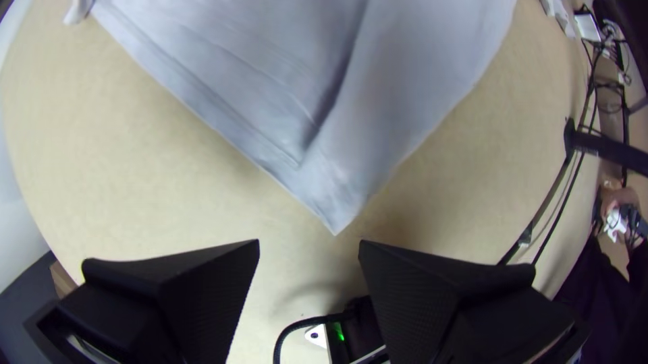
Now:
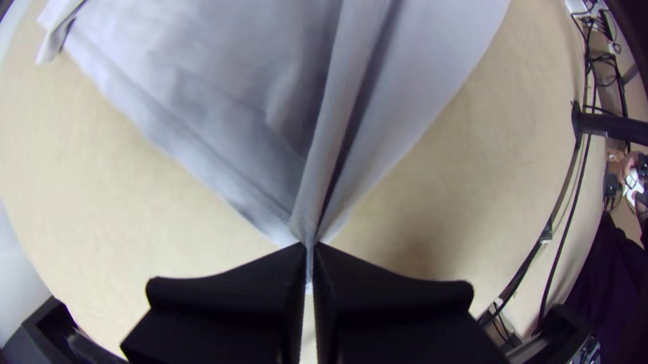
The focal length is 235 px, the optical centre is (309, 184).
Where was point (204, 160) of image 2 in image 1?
[219, 122]
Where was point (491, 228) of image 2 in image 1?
[468, 218]
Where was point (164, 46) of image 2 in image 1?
[193, 22]
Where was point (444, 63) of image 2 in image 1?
[436, 64]
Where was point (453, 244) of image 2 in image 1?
[429, 225]
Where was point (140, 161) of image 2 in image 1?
[160, 119]
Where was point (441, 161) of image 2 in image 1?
[423, 148]
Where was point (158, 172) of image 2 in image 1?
[175, 130]
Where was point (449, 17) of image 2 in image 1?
[448, 24]
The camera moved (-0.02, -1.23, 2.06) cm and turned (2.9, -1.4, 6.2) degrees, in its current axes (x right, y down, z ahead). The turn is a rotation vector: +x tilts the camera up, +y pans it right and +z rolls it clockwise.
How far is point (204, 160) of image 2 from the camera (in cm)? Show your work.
Same point in image 1: (219, 122)
Lens distortion: too large to triangulate
Depth ≈ 11.6 cm
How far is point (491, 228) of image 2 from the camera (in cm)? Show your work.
Same point in image 1: (468, 218)
Lens distortion: too large to triangulate
Depth ≈ 13.9 cm
